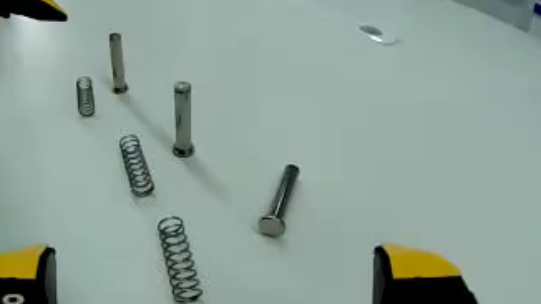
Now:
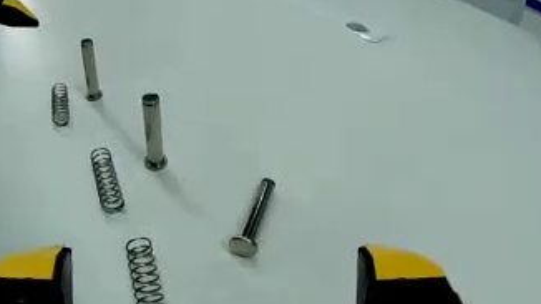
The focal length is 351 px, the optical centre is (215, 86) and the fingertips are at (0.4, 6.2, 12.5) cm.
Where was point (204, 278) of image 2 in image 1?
[232, 257]
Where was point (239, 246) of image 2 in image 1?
[269, 225]
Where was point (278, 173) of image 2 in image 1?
[300, 161]
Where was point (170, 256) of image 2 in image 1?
[199, 237]
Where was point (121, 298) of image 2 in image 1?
[153, 275]
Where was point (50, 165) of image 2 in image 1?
[76, 153]
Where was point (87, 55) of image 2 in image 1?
[114, 49]
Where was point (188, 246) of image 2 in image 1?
[217, 227]
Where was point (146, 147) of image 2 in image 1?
[175, 134]
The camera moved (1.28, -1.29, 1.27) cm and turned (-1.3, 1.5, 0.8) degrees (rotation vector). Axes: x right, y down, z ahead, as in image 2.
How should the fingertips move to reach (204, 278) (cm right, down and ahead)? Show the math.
Same point in image 1: (232, 257)
Lens distortion: too large to triangulate
Depth ~ 17.6 cm
Right of the camera ~ -0.6 cm
Down from the camera ~ 10.8 cm
From the fingertips = (right, down, depth) - fingertips = (-0.6, 10.8, 17.6) - (0.4, 6.2, 12.5) = (-1.0, 4.6, 5.1) cm
Between the fingers? no
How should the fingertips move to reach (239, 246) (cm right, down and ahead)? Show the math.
Same point in image 1: (269, 225)
Lens distortion: too large to triangulate
Depth ~ 18.5 cm
Right of the camera ~ 1.4 cm
Down from the camera ~ 9.1 cm
From the fingertips = (right, down, depth) - fingertips = (1.4, 9.1, 18.5) - (0.4, 6.2, 12.5) = (1.0, 2.9, 6.0) cm
Between the fingers? no
